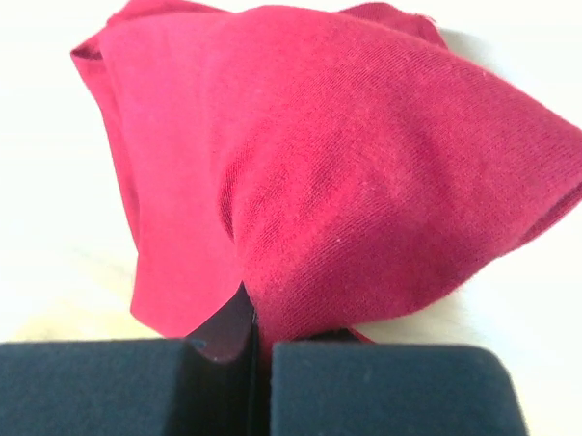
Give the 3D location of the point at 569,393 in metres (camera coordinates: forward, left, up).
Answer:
(0.189, -0.143, -0.090)

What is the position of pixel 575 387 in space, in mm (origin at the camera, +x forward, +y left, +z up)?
(187, -145, -86)

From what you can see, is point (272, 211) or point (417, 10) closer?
point (272, 211)

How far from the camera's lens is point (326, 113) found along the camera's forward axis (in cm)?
9.9

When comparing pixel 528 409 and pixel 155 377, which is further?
pixel 528 409

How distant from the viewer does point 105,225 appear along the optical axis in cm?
30.9

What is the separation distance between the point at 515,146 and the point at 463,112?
0.01 metres

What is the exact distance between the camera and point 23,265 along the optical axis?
389mm

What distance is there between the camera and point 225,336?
0.08 meters

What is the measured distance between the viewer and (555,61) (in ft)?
0.49

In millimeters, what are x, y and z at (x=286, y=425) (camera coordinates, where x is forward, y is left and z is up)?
(30, 0, -17)

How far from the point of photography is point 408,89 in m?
0.10

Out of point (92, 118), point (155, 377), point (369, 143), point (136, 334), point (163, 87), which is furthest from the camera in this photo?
point (136, 334)

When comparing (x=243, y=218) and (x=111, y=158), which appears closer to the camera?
(x=243, y=218)

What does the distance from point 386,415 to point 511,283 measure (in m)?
0.19

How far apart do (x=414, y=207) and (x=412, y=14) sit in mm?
116

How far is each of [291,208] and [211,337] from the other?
0.04m

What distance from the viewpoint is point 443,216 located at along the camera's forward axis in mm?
88

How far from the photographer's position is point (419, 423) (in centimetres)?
2.9

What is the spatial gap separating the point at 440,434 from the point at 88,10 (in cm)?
30.1

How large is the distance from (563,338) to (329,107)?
6.83 inches

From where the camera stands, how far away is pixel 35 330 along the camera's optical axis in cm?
42.5

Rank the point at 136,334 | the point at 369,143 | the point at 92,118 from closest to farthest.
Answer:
the point at 369,143
the point at 92,118
the point at 136,334
